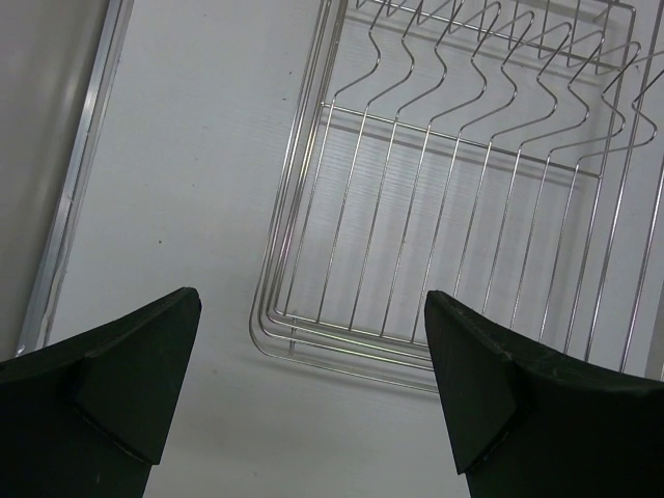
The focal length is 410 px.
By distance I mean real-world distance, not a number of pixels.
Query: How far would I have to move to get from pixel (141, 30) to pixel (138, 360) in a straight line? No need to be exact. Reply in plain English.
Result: About 38cm, straight-line.
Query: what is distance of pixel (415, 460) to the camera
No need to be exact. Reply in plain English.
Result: The camera is 39cm from pixel (415, 460).
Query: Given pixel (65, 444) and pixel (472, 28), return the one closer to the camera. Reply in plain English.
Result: Pixel (65, 444) is closest.
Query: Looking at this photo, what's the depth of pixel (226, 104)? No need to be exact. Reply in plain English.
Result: Approximately 38cm.
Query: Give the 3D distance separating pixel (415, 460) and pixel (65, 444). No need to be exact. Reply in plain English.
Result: Around 39cm, point to point.
